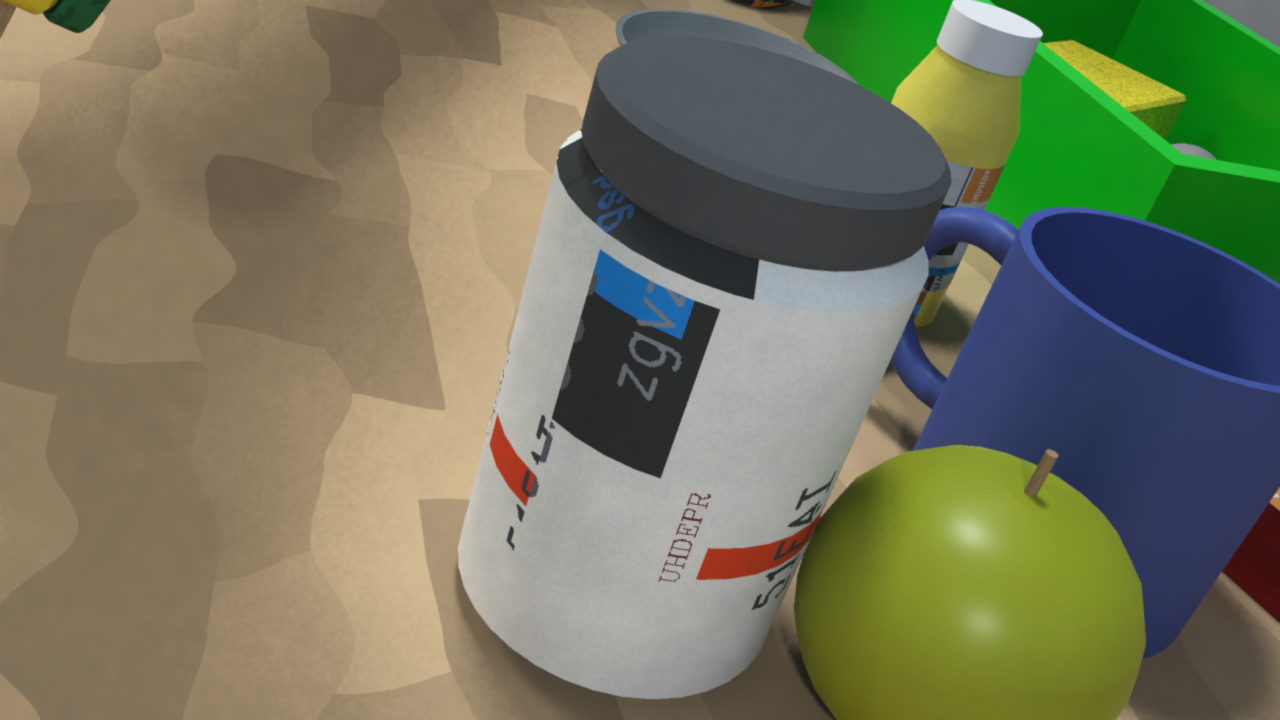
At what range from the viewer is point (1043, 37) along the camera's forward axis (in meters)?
0.725

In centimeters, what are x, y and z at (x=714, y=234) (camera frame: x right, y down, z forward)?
(1.2, -2.0, 20.8)

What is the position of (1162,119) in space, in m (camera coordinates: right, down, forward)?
(0.266, -0.122, 0.651)

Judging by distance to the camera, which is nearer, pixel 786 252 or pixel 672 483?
pixel 786 252

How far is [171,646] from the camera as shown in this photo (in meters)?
0.247

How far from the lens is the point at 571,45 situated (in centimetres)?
59.1

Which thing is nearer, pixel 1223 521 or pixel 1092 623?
pixel 1092 623

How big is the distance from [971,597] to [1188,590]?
0.107m

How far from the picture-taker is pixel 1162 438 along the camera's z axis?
0.284 metres

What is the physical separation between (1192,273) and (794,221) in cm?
18.7

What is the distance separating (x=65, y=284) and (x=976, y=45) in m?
0.274

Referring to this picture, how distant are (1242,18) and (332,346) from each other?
11.297ft

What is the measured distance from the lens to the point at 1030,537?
0.242 metres

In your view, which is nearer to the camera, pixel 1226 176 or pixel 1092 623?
pixel 1092 623

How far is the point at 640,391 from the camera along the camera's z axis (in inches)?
8.76

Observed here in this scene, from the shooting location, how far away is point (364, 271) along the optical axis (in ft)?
1.245

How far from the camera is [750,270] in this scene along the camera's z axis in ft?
0.691

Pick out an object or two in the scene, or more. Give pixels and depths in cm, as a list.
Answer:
- mug (1118, 390): 28.4 cm
